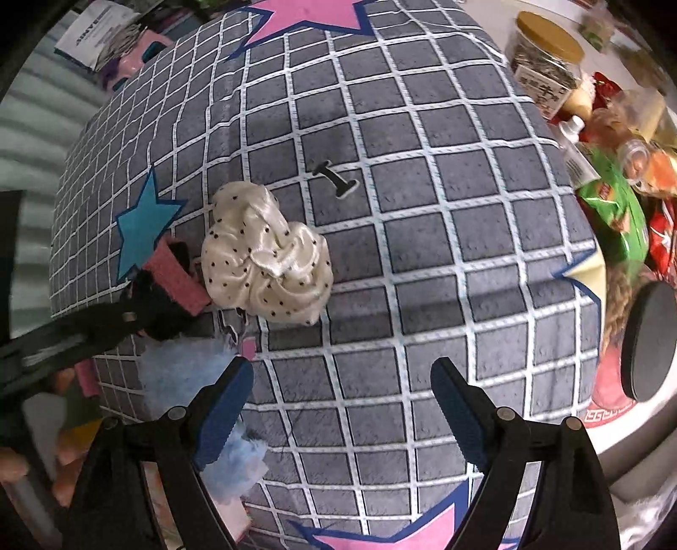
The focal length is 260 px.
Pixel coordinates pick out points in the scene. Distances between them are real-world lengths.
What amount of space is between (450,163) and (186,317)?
0.835ft

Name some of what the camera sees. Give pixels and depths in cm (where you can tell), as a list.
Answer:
- black disc (648,343)
- grey checked mat (423,237): 17.8 cm
- cream polka-dot scrunchie (267,258): 16.3 cm

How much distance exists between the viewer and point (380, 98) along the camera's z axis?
0.181 metres

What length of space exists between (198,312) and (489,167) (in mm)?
266

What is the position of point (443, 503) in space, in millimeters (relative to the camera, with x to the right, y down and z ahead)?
(97, 203, 171)

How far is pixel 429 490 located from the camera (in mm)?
174

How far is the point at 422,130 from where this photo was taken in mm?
176

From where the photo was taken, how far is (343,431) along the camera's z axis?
0.618 feet

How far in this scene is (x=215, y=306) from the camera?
0.208 meters

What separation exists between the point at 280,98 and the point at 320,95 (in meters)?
0.042

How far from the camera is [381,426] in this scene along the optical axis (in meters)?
0.183

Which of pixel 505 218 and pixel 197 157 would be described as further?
pixel 197 157

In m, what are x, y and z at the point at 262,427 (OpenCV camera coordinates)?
(-0.070, 0.122, 0.201)

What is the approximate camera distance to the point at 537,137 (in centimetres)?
15.7

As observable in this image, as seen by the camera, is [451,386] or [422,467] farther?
[422,467]

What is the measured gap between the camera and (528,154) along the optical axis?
0.160 m

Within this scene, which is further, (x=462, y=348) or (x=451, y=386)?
(x=462, y=348)

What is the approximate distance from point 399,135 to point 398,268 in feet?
0.358
